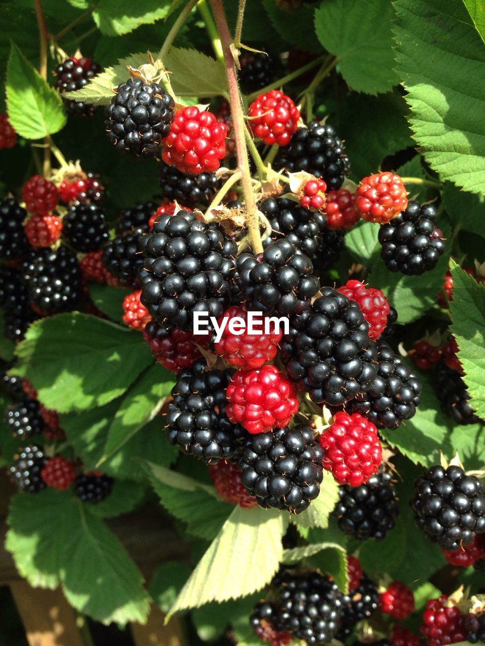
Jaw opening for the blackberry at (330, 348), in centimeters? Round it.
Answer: That'd be about 2 centimeters.
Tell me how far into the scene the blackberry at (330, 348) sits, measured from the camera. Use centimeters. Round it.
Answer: 17 centimeters, roughly.
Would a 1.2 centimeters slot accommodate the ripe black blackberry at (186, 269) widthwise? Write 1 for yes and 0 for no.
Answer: 0
